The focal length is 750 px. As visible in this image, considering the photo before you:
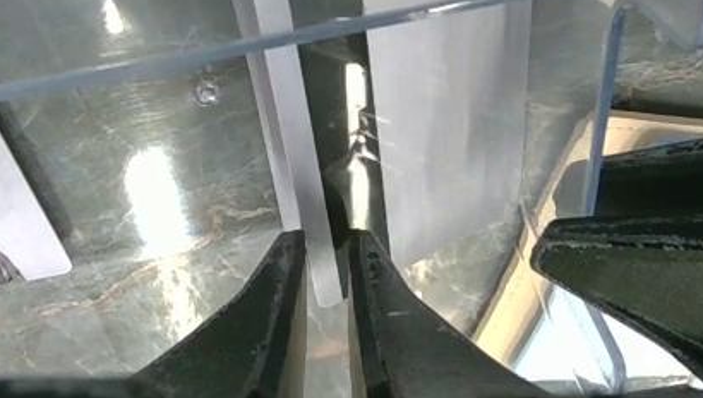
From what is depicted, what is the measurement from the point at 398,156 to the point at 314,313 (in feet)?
0.258

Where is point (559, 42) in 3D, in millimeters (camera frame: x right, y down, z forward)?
(41, -31, 145)

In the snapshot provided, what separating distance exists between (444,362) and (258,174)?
98 millimetres

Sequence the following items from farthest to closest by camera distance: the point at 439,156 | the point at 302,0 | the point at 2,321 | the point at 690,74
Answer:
the point at 2,321
the point at 690,74
the point at 439,156
the point at 302,0

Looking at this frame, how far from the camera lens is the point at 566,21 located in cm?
14.2

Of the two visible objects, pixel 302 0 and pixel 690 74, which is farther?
pixel 690 74

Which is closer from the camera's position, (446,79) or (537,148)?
(446,79)

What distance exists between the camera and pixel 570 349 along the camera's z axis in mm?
220

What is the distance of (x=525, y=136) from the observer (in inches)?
6.35

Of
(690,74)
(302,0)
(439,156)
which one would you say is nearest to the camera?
(302,0)

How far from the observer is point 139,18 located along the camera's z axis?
140mm

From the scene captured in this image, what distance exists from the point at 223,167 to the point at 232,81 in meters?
0.024

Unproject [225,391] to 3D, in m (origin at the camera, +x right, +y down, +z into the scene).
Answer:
(-0.013, 0.019, 0.075)

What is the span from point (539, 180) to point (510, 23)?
4.8cm

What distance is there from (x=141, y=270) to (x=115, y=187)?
2.9 centimetres

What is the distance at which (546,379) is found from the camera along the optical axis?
0.775 ft

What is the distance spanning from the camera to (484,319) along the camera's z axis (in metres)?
0.219

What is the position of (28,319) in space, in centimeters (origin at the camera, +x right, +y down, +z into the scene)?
(-8.6, 3.2, 19.7)

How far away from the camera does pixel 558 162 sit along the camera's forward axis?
170mm

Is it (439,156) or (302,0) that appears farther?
(439,156)

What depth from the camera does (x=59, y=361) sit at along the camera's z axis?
0.690ft

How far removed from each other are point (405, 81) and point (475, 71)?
0.015 meters

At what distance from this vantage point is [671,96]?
0.581ft
